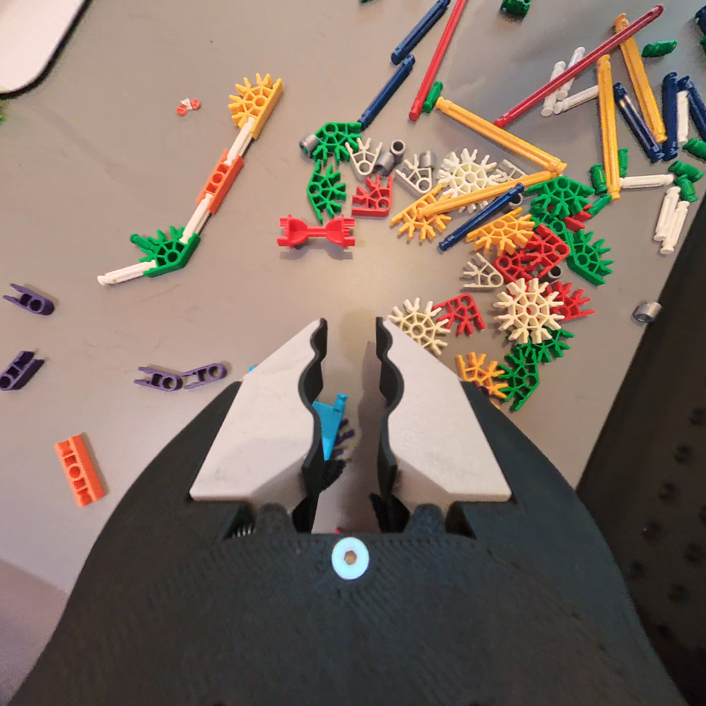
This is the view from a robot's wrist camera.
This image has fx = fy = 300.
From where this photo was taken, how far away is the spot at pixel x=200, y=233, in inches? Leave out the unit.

7.0

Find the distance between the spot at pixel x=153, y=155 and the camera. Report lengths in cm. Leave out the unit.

18.1

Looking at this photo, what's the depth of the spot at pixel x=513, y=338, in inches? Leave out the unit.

6.6

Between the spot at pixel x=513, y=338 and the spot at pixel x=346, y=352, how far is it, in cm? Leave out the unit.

9.5

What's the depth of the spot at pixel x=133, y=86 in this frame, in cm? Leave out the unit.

18.4

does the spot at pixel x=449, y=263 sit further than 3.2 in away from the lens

yes

